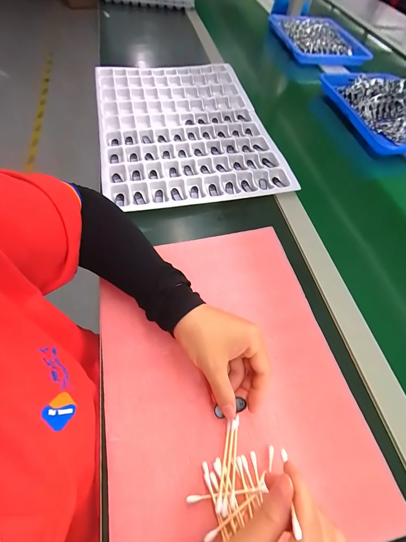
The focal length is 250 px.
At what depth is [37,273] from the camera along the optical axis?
249mm

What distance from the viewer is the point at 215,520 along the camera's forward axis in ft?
0.691

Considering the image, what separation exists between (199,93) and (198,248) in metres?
0.449

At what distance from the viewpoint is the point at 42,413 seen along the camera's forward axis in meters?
0.185

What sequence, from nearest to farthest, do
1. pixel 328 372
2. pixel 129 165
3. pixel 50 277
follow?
pixel 50 277 → pixel 328 372 → pixel 129 165

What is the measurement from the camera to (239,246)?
362 millimetres

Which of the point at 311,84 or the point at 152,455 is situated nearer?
the point at 152,455

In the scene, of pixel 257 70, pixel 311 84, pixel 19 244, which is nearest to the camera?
pixel 19 244

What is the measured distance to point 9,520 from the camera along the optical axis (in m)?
0.164

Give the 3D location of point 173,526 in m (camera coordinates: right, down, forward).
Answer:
(-0.025, 0.215, 0.211)

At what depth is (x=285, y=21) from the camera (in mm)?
861

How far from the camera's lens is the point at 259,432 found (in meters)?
0.250

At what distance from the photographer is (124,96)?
58.2 cm

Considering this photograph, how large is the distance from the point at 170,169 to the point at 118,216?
182 mm

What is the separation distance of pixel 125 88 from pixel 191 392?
2.173 feet

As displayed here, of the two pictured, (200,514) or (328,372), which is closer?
(200,514)

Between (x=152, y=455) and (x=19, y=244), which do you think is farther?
(x=152, y=455)

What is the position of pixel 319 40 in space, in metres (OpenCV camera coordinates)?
(0.373, -0.738, 0.802)

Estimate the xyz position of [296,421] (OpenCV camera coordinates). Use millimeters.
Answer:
(97, 155, 260)

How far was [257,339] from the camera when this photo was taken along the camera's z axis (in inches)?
9.39

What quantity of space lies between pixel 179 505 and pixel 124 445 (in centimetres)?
6.9

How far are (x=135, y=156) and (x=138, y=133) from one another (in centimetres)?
6.4

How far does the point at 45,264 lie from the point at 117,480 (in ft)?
0.693
